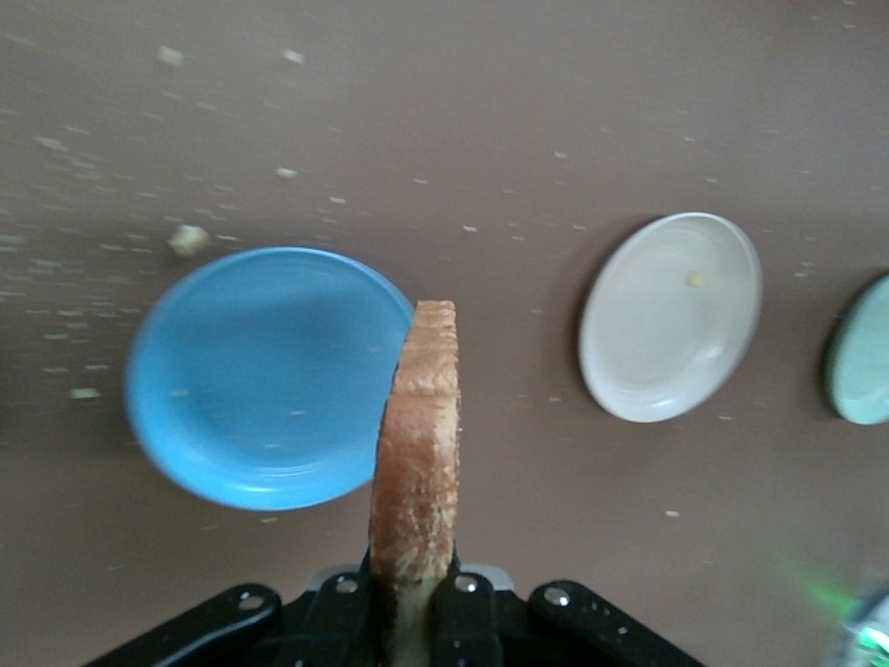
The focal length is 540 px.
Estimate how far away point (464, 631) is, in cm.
9.5
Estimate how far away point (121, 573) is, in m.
0.40
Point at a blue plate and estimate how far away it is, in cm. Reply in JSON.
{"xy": [264, 360], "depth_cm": 38.1}
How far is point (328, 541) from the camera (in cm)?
45.7
